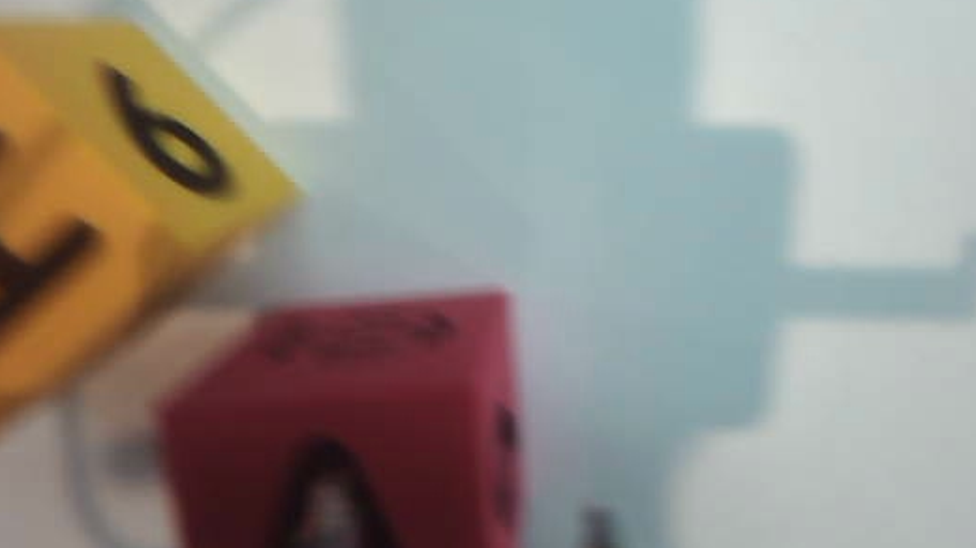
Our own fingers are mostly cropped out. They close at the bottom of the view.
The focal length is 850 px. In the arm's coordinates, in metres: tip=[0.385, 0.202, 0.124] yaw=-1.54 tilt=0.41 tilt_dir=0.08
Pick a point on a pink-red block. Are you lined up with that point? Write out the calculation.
Pink-red block: at (350, 443)
Going straight down, the gripper lands at: (497, 399)
Error right in the picture ≈ -0.021 m
Error up in the picture ≈ -0.004 m
Picture right, in the arm's axes = (cos(yaw), sin(yaw)) = (cos(-1.54), sin(-1.54)) = (0.031, -1.000)
Picture up, in the arm's axes = (-sin(yaw), cos(yaw)) = (1.000, 0.031)
Move = error right × picture right + error up × picture up = -0.021 × (0.031, -1.000) + (-0.004) × (1.000, 0.031) = (-0.005, 0.021) m
Target = tip + move = (0.385, 0.202) + (-0.005, 0.021) = (0.380, 0.223) m
Length of the move = √((-0.005)² + 0.021²) = 0.022 m
Lined up (within 0.02 m)? 0.022 ≥ 0.02, so no
